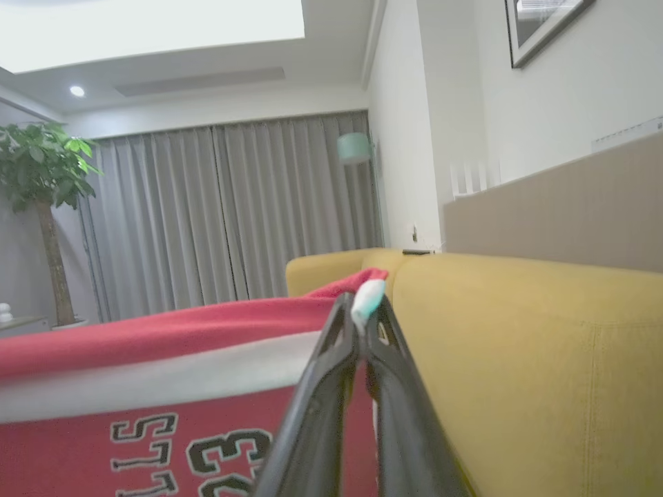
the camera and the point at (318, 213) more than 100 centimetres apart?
yep
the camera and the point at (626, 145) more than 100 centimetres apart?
nope
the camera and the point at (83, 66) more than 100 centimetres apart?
yep
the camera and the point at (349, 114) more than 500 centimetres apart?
nope
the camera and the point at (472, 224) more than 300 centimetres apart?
nope
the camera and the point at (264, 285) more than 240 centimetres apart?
yep
